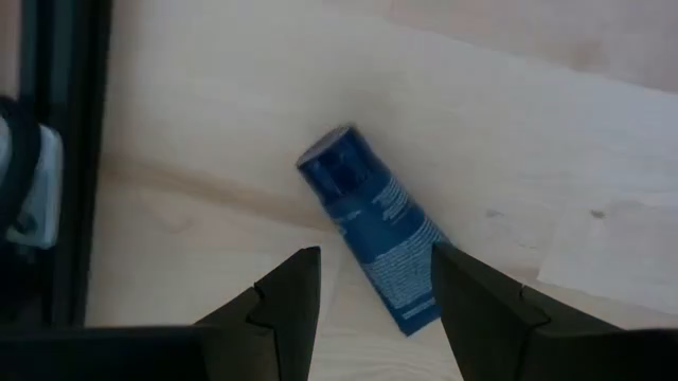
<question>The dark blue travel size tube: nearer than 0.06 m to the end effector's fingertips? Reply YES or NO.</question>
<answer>YES.</answer>
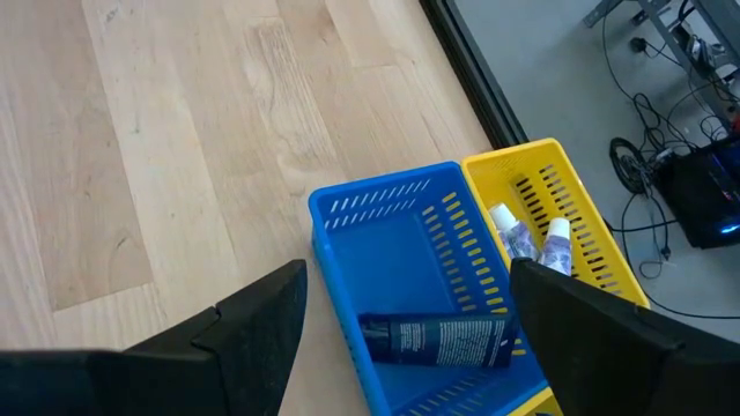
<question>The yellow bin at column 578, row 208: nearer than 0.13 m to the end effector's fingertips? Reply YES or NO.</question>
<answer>NO.</answer>
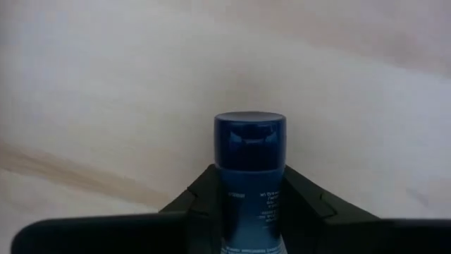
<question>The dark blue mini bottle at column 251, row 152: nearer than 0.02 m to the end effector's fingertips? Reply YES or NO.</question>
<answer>NO.</answer>
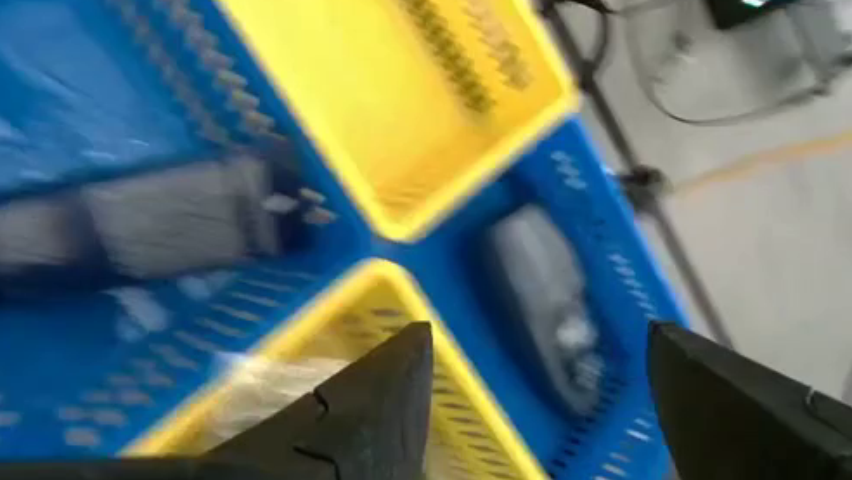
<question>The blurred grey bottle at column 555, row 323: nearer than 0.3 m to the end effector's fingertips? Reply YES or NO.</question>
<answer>YES.</answer>
